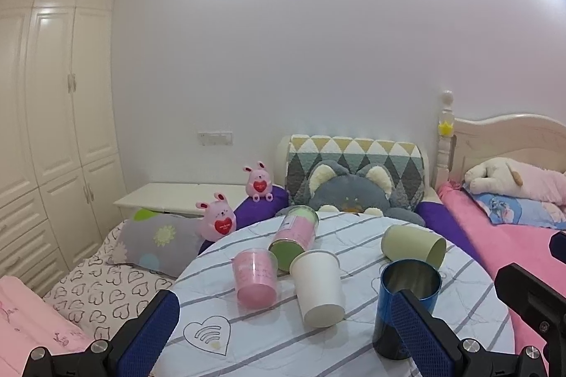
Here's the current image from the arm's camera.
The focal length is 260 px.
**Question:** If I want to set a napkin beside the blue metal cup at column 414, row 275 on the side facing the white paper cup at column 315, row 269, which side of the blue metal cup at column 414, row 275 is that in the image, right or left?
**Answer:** Left.

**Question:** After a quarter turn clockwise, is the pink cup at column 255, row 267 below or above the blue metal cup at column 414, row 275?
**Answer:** Above.

